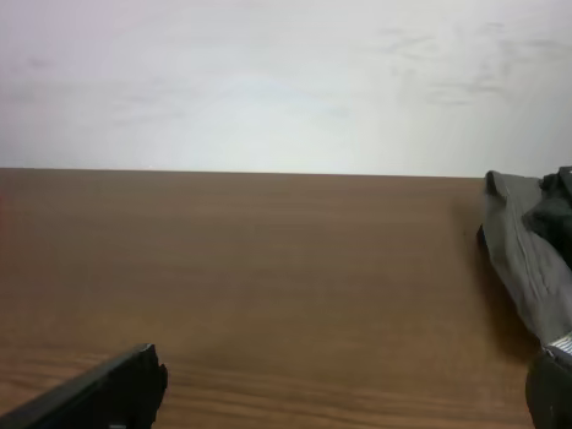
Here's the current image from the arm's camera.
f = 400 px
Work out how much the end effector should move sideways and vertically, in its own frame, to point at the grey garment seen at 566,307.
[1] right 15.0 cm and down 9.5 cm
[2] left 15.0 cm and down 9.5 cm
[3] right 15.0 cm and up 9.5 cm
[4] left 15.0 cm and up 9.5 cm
[1] right 15.0 cm and down 9.5 cm
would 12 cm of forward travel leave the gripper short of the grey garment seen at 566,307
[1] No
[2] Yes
[2] Yes
